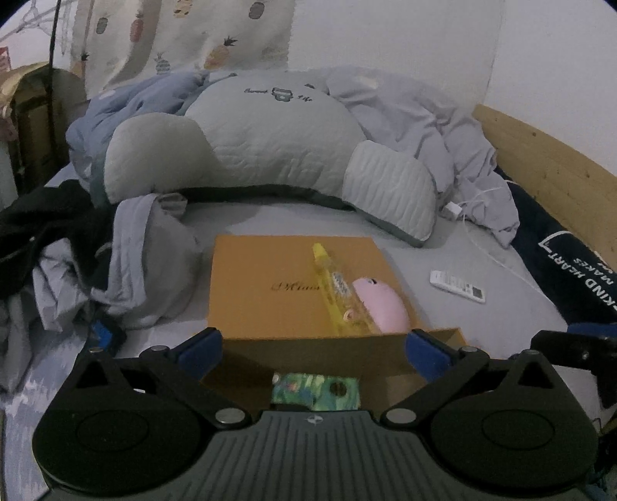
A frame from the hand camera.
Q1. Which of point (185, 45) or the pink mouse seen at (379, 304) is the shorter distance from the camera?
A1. The pink mouse seen at (379, 304)

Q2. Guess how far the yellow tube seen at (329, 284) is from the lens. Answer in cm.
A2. 38.4 centimeters

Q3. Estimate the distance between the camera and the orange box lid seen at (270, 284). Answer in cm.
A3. 39.9 centimeters

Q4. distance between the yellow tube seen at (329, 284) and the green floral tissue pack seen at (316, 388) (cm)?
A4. 14.7 centimeters

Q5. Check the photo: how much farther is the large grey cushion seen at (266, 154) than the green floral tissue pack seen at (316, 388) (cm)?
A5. 27.6 centimeters

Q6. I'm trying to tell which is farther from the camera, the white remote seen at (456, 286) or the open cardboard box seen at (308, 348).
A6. The white remote

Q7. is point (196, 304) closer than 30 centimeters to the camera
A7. No

